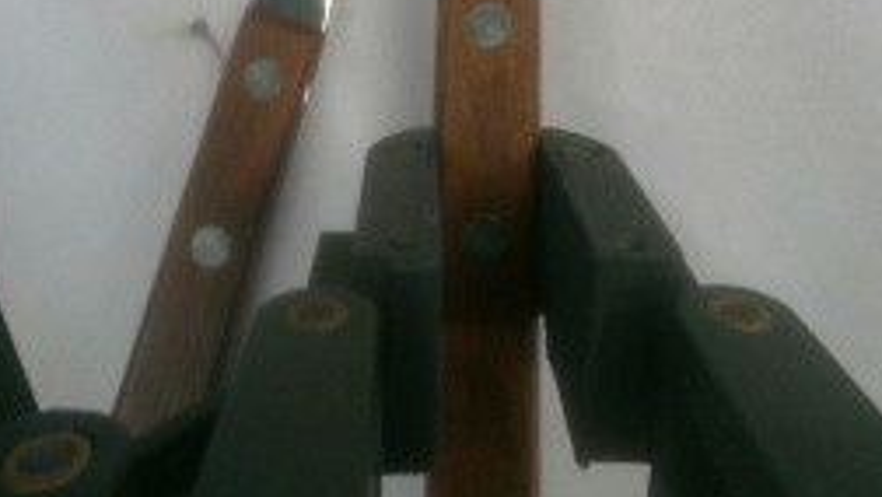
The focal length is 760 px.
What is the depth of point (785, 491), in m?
0.048
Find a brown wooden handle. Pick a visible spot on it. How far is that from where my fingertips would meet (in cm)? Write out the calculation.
Where the fingertips would meet: pixel (479, 185), depth ≈ 11.2 cm
Brown wooden handle: pixel (278, 47), depth ≈ 12.1 cm
Ahead = object depth - fingertip depth = 12.1 - 11.2 = 0.9 cm
Right of the fingertips ≈ -3.1 cm
Down from the fingertips ≈ -2.1 cm
Total distance = √(ahead² + right² + down²) = √(0.9² + (-3.1)² + (-2.1)²) = 3.9 cm
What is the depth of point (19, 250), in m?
0.124
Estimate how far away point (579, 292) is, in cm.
7.3
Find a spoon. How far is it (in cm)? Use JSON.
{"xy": [201, 267], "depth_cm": 11.8}
